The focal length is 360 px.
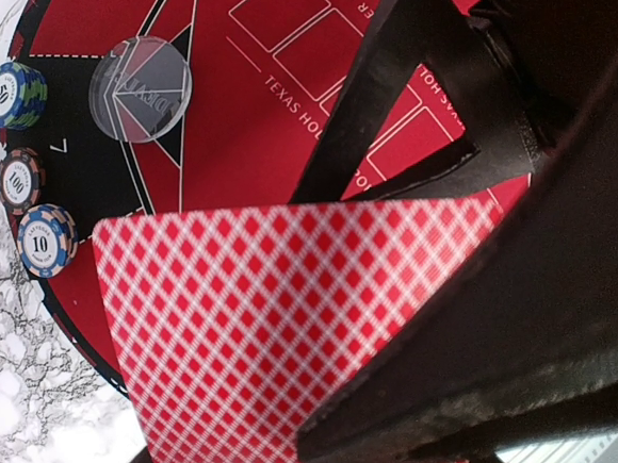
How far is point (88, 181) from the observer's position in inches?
7.18

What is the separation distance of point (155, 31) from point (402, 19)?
0.162 meters

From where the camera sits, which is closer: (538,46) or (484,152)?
(538,46)

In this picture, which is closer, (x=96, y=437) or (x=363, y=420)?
(x=363, y=420)

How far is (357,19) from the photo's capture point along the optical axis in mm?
174

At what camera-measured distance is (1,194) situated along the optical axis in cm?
17.0

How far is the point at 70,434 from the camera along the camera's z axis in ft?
0.699

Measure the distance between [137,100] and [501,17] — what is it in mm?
175

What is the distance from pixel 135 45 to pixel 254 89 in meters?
0.074

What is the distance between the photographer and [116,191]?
7.26 inches

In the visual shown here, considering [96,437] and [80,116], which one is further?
[96,437]

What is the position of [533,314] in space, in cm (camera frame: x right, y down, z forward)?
(1.7, 0.6, 2.3)

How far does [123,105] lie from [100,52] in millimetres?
43

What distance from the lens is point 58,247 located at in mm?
171

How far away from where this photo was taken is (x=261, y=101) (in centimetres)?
18.0

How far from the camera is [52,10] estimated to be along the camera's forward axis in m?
0.163

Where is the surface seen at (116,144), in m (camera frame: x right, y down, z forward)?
(-0.109, -0.050, 0.180)

